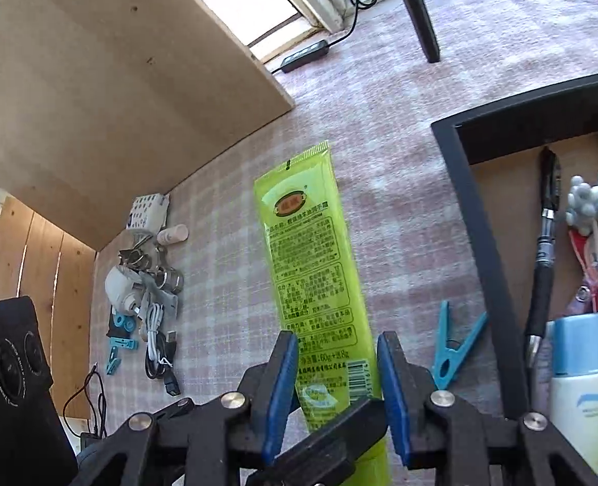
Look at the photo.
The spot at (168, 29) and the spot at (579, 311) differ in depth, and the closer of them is the spot at (579, 311).
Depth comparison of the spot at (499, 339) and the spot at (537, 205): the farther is the spot at (537, 205).
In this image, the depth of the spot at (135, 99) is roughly 30.5 cm.
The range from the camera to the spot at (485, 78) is 19.9 cm.
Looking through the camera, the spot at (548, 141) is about 15.2 cm away.
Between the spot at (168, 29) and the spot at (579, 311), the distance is 39.1 cm.
